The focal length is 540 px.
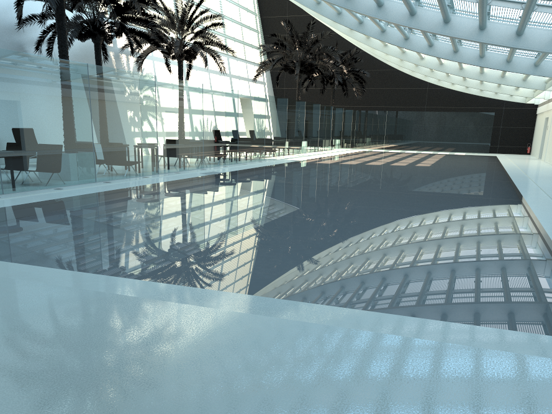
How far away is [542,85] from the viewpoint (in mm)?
26224

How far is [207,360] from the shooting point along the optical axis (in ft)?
10.6

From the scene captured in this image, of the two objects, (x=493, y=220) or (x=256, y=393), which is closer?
(x=256, y=393)

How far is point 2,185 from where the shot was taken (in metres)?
10.6

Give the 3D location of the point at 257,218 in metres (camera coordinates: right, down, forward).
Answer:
(-0.30, 0.20, 8.90)

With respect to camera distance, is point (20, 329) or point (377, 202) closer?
point (20, 329)

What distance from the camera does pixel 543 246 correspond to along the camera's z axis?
7261 mm

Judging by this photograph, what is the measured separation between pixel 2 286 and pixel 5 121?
23.2 feet

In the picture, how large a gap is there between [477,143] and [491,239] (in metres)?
32.5

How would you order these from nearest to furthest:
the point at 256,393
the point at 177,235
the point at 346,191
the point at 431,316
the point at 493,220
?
the point at 256,393 < the point at 431,316 < the point at 177,235 < the point at 493,220 < the point at 346,191

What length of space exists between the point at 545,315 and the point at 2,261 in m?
5.31

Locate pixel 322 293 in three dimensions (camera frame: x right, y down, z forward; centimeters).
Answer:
(42, 78, 485)

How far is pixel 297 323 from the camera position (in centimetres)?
392

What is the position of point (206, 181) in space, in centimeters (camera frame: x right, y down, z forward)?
(-185, -65, 1474)

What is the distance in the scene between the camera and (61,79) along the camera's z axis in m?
12.1

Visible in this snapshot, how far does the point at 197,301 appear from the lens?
14.6ft

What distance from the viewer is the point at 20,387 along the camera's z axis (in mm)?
2805

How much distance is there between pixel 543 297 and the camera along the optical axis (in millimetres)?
4943

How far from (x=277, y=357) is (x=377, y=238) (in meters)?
4.51

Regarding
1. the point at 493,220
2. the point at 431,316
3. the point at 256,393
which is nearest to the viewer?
the point at 256,393

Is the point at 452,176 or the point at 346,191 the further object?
the point at 452,176

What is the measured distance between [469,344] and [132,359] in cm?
227

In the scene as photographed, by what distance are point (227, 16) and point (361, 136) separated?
1211 centimetres
